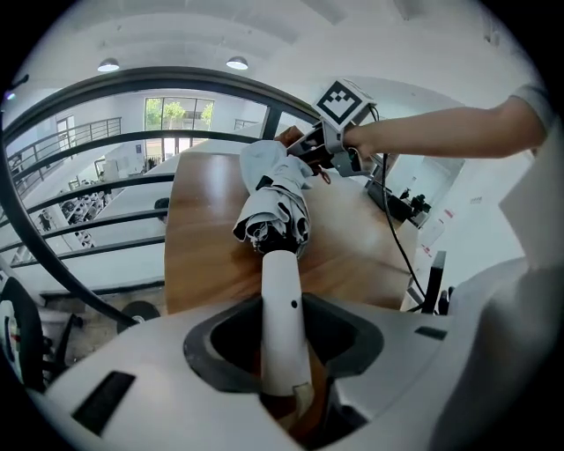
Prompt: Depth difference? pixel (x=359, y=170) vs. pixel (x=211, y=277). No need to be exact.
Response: approx. 10cm

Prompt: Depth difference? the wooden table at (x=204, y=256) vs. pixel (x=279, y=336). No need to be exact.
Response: approx. 5cm

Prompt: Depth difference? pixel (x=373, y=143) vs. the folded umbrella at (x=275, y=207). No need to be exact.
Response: approx. 6cm

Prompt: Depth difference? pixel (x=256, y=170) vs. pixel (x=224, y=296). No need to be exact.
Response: approx. 6cm

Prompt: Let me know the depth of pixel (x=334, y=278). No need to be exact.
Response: approx. 16cm

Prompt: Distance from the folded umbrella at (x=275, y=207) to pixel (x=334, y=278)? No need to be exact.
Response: approx. 12cm

